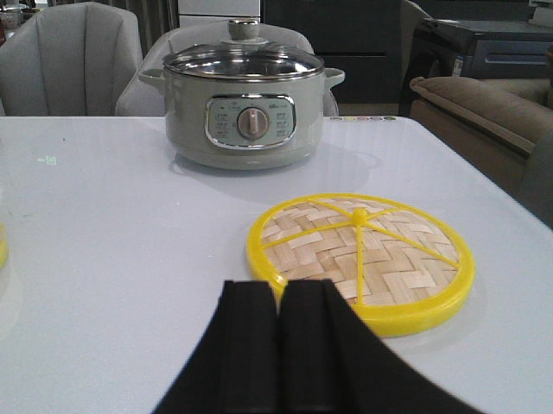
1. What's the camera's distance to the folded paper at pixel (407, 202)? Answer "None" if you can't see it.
None
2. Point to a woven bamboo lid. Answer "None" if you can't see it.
(363, 254)
